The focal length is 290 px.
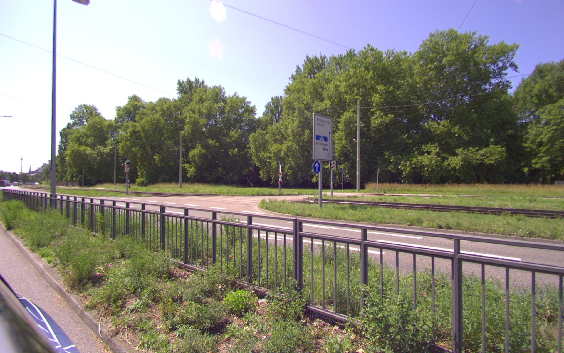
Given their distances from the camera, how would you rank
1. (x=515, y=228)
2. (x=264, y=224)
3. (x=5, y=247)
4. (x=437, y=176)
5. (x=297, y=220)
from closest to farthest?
(x=5, y=247)
(x=515, y=228)
(x=264, y=224)
(x=297, y=220)
(x=437, y=176)

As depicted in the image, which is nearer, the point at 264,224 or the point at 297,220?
the point at 264,224

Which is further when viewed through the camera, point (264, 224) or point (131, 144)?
point (131, 144)

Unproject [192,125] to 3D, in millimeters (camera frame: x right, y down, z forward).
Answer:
(-18760, -10664, 64568)

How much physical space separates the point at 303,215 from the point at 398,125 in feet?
119

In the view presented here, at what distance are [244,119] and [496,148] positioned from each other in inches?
2028

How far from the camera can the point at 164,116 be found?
68.8 m

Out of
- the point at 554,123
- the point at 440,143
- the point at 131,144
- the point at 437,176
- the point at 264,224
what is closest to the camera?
the point at 264,224

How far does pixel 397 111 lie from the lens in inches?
1705

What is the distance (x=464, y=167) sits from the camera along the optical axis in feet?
123

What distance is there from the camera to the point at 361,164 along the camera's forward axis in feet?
135

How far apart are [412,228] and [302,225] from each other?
148 inches

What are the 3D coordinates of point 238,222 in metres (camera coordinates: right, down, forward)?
(-1.51, 1.74, 11.21)

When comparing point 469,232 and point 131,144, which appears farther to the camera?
point 131,144

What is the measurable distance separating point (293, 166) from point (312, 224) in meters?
37.7

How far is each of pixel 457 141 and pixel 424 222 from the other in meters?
34.4

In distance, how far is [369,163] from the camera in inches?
1690

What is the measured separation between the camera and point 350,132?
41.9 metres

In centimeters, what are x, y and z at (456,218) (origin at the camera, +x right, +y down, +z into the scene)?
(612, 142, 1004)

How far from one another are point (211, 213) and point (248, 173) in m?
59.0

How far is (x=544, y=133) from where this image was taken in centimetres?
4720

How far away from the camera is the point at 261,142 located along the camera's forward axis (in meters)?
54.5

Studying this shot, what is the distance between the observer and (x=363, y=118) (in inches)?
1743
